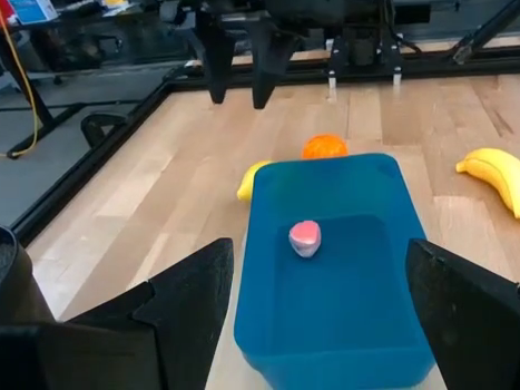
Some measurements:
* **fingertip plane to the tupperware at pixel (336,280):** 16.5 centimetres
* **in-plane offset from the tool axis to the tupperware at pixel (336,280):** 2.9 centimetres to the right, then 11.7 centimetres down
